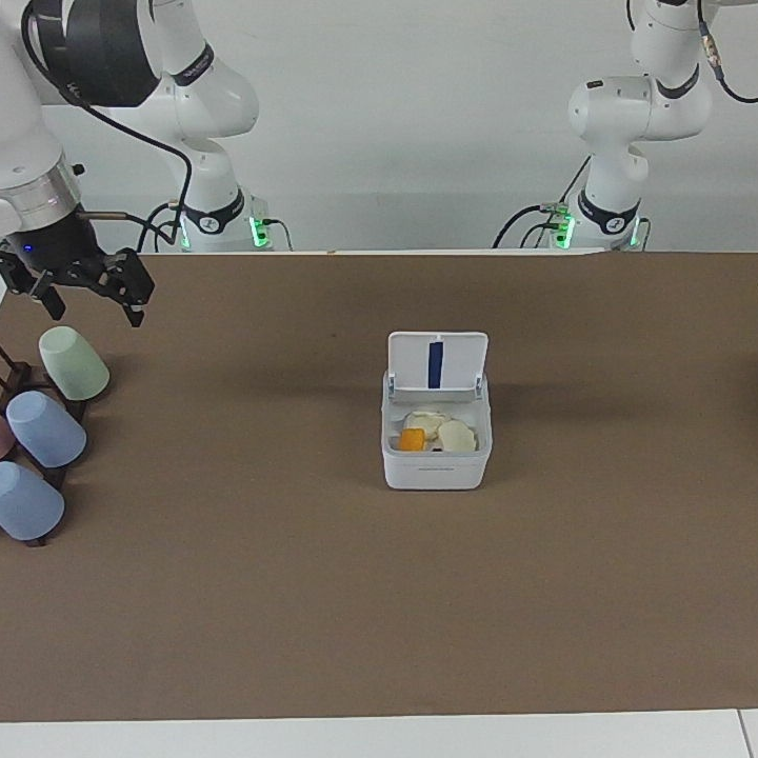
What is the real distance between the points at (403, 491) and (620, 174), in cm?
73.5
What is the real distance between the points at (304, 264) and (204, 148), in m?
0.280
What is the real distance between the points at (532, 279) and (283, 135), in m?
0.905
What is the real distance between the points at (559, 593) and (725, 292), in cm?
67.4
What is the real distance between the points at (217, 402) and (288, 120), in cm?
97.1
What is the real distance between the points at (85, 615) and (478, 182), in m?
1.505
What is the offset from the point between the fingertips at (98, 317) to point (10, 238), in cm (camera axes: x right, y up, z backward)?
-1.2, 6.0, 14.0
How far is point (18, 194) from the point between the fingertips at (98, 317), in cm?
21.1
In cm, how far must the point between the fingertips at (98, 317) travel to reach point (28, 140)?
24.8
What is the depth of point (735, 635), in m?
0.843
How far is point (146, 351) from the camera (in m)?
1.098
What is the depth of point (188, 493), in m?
0.943
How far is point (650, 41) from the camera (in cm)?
101.1
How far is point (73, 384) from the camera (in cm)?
98.1
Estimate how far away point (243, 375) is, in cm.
107.0
